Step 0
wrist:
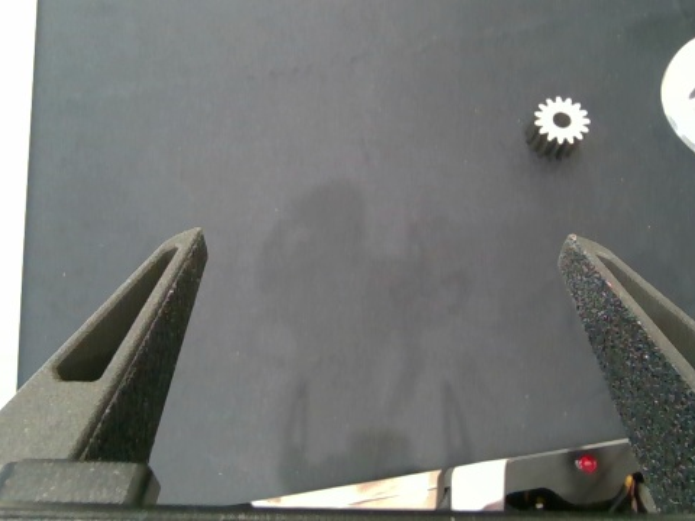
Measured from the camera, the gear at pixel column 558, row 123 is 0.38 m away.
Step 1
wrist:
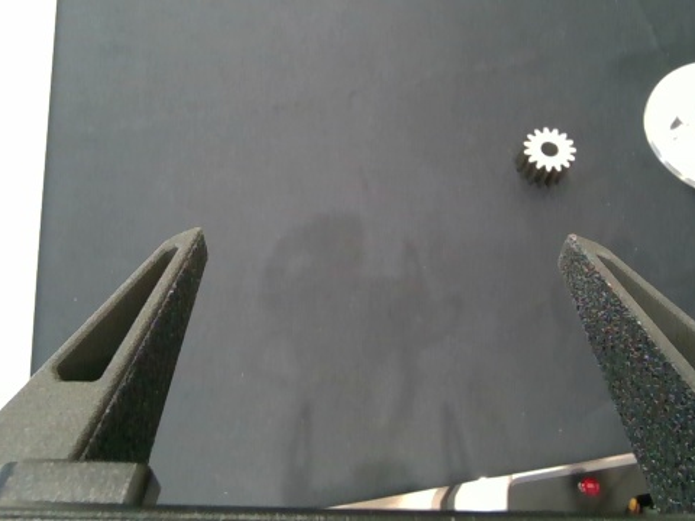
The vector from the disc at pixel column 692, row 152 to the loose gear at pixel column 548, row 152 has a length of 0.13 m.
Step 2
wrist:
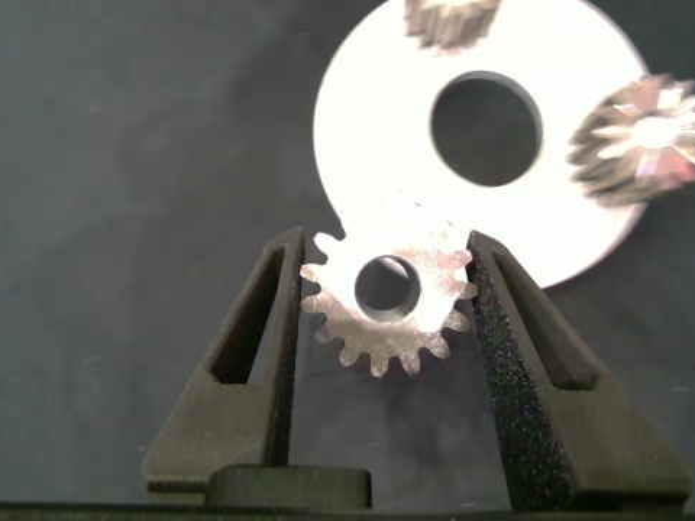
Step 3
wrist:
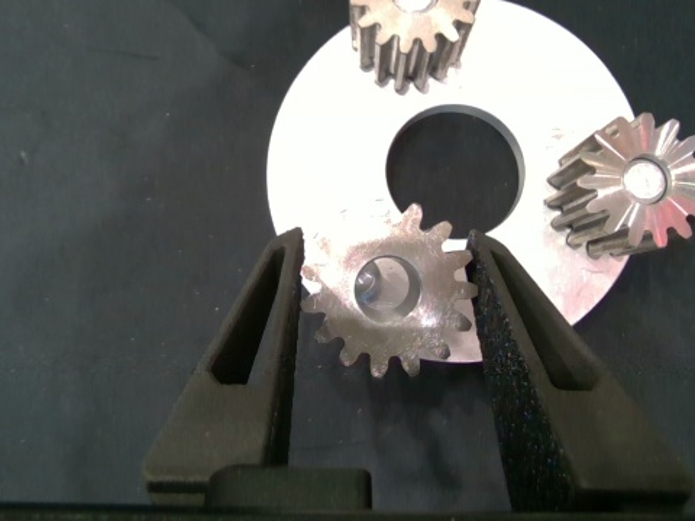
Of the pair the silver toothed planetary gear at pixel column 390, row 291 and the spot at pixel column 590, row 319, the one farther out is the spot at pixel column 590, row 319.
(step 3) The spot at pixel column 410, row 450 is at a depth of 0.18 m.
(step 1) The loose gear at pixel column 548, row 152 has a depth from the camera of 0.41 m.
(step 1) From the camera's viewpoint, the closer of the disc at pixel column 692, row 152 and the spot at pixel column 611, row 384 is the spot at pixel column 611, row 384.
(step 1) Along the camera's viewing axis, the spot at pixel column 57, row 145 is 0.45 m out.
